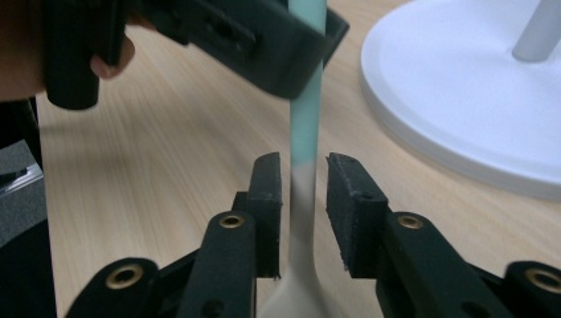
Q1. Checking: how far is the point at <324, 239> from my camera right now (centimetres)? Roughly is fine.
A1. It's roughly 14 centimetres from the lens.

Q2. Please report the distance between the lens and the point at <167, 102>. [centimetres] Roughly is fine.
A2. The point at <167, 102> sits about 23 centimetres away.

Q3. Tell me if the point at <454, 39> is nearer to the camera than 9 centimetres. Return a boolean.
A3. False

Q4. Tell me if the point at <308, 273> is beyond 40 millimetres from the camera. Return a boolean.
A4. True

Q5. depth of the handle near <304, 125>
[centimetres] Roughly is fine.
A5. Depth: 8 centimetres.

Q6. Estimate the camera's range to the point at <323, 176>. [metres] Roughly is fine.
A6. Depth: 0.16 metres.

